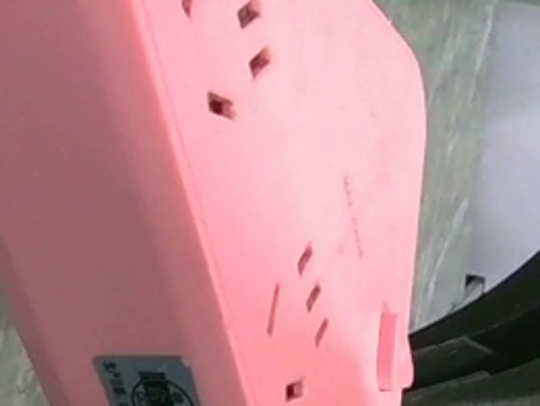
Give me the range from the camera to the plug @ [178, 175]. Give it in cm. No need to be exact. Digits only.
9
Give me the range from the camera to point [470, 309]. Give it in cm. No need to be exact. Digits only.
27
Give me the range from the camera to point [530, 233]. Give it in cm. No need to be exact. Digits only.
76
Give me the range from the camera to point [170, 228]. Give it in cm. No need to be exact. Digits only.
10
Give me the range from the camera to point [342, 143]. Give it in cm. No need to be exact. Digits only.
14
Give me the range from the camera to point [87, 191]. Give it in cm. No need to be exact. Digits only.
10
